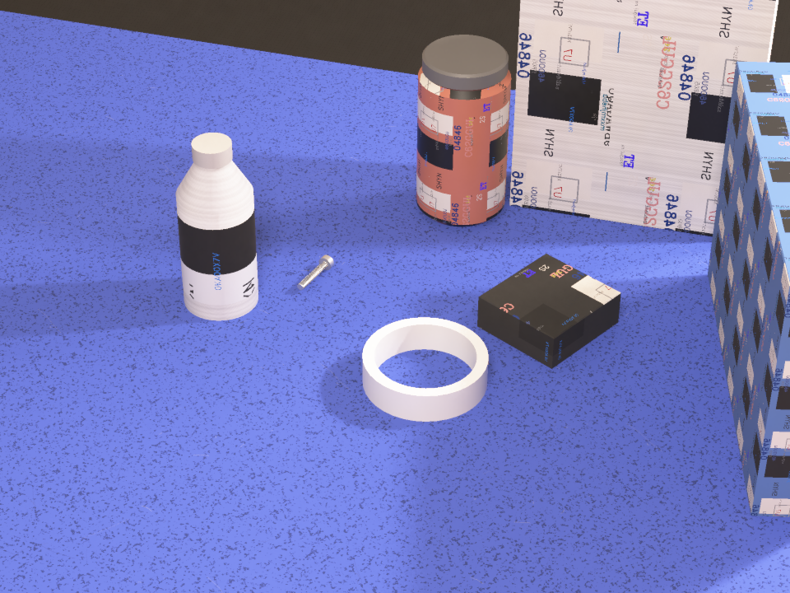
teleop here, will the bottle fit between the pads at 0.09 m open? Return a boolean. True
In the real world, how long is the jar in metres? 0.16
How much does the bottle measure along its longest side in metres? 0.15
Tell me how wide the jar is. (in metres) 0.07
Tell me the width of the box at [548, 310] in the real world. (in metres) 0.08
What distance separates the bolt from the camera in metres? 1.45
